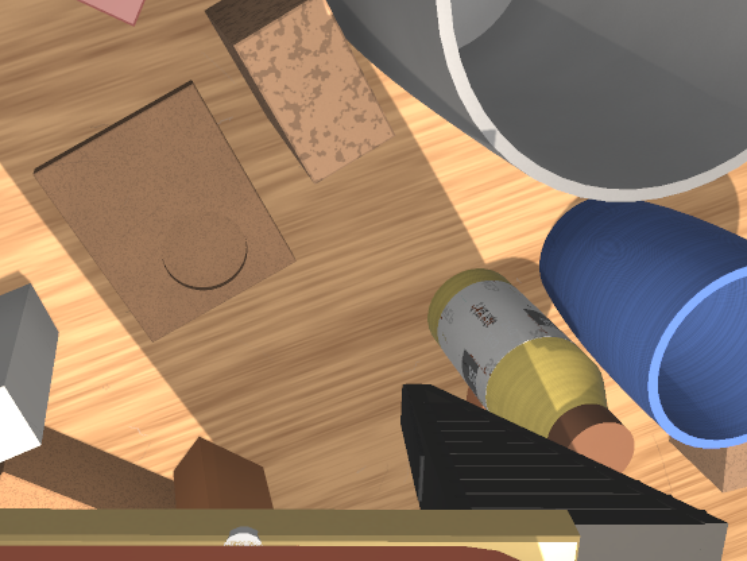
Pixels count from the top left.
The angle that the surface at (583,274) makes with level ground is 85°.
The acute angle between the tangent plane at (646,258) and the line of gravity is 2°.
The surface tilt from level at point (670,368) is 86°.
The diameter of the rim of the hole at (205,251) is 1.5 inches.
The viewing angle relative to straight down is 30°.
